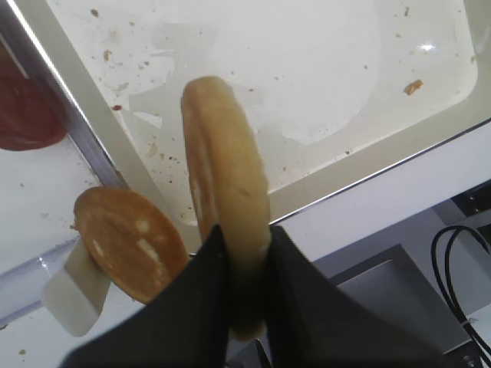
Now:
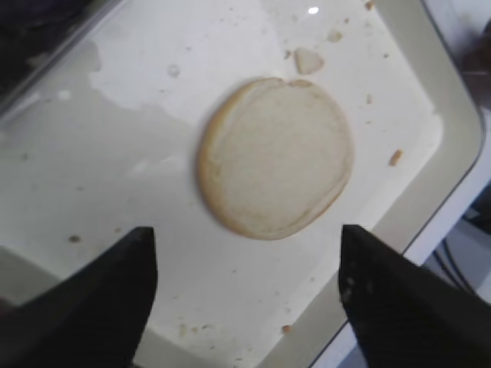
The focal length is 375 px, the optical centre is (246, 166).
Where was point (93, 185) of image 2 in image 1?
out of view
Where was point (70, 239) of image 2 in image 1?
[94, 10]
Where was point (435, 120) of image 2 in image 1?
[470, 68]
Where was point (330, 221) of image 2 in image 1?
[325, 119]
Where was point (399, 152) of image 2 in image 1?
[419, 82]
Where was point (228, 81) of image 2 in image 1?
out of view
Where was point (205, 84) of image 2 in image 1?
out of view
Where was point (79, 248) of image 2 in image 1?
[97, 22]
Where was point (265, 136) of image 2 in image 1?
out of view
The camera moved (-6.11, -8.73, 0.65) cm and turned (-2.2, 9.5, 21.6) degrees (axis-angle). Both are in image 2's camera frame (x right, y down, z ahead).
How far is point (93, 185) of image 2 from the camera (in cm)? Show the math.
Match in image 1: out of view, so can't triangulate
Depth by eye ≈ 18.2 cm
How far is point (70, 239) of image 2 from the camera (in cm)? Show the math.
Match in image 1: (94, 10)
Lens distortion: small
With the camera's turn undone = (94, 10) rotated by (2.2, -9.5, -21.6) degrees = (-43, 64)
Parallax in y = 64 - 239 = -175 px
Pixels from centre = 64 - 166 = -102 px
Depth = (focal length · move down - pixels from centre · move ahead) / parallax = (375 · (-8.73) - (-102) · 0.65) / (-175) = (-3273.75 - (-66.3)) / (-175) = -3207.45 / (-175) = 18.3 cm
